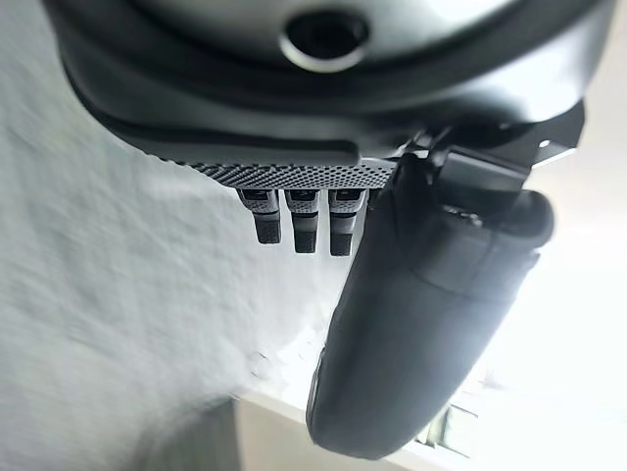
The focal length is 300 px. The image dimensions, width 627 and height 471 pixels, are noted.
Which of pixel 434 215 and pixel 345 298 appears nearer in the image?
pixel 434 215

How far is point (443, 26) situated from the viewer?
0.136ft

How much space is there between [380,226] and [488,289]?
0.025m

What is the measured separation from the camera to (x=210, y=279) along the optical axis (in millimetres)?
697

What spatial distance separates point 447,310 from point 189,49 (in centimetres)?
6.5

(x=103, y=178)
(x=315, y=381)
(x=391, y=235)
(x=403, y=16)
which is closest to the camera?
(x=403, y=16)

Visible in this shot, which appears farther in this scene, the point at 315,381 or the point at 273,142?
the point at 315,381

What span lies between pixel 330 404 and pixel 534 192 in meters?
0.072

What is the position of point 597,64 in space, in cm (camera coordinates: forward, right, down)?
(4.9, 4.5, -3.1)

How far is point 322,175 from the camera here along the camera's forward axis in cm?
8.4

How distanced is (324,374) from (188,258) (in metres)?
0.632

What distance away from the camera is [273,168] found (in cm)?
7.8

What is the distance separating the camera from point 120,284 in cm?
53.4

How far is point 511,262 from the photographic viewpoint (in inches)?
2.16

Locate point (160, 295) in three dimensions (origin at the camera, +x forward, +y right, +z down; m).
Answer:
(0.598, -0.337, 0.095)

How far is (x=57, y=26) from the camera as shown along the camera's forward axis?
4.5 centimetres

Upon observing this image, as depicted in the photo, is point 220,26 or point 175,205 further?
point 175,205

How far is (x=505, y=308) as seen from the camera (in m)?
0.062

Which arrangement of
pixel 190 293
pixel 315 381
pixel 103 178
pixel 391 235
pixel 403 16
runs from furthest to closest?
1. pixel 190 293
2. pixel 103 178
3. pixel 315 381
4. pixel 391 235
5. pixel 403 16

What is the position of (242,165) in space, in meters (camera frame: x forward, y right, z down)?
(0.075, -0.022, -0.021)

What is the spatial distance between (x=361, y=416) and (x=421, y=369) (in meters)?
0.024

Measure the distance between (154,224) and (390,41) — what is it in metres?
0.624

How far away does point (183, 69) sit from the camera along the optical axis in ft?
0.155
